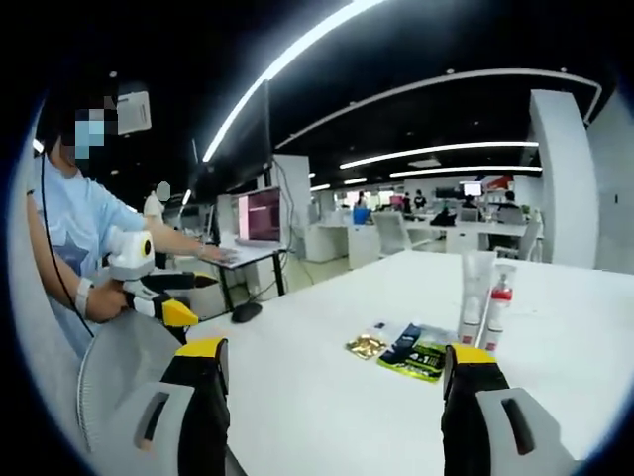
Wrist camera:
Operator: I want to know how far the gold packet seen at (x=365, y=345) is from the camera.
Robot: 37.1 cm
Operator: In this picture, how far from the camera is the pale tube seen at (x=474, y=284)?
Robot: 26.8 cm
Operator: what depth is the dark blue packet seen at (x=404, y=342) at
Robot: 35.5 cm
Operator: I need to know which of the green packet seen at (x=422, y=359) and pixel (x=361, y=178) is farther from the camera.
Robot: pixel (x=361, y=178)
Operator: Pixel (x=267, y=109) farther than pixel (x=382, y=327) by?
Robot: 13.8 cm
